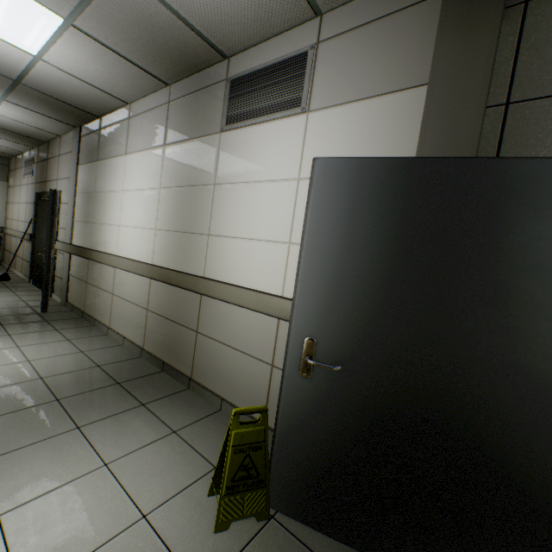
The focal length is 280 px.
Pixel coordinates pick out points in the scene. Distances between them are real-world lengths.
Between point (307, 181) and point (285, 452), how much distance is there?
5.94ft

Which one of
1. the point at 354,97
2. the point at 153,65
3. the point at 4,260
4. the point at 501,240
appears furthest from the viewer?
the point at 4,260

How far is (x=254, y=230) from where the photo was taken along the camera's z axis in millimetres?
2402

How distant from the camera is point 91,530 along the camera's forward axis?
4.59ft

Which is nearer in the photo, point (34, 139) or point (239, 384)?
point (239, 384)

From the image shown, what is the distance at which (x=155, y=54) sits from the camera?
8.93ft

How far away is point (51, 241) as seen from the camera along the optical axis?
450 cm

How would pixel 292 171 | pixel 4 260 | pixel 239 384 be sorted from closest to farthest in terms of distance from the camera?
1. pixel 292 171
2. pixel 239 384
3. pixel 4 260

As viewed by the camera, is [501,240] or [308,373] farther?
[308,373]

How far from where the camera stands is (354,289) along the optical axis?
1.42 meters

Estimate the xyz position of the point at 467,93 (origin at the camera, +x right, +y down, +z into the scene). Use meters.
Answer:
(1.02, -0.97, 1.47)

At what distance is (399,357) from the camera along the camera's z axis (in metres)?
1.35

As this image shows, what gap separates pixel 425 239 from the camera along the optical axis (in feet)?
4.27

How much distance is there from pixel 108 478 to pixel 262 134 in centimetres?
272

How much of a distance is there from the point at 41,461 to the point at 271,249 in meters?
2.09

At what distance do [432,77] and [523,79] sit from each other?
0.43 metres

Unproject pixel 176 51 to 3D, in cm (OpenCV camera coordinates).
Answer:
(-95, -214, 263)

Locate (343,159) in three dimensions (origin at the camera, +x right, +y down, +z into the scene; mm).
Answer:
(351, -601, 1430)

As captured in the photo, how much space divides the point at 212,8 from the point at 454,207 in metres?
2.31

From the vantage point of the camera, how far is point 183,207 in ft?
9.99

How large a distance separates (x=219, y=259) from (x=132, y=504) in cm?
185

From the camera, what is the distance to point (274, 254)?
2.27 meters

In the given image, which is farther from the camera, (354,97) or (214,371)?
(214,371)
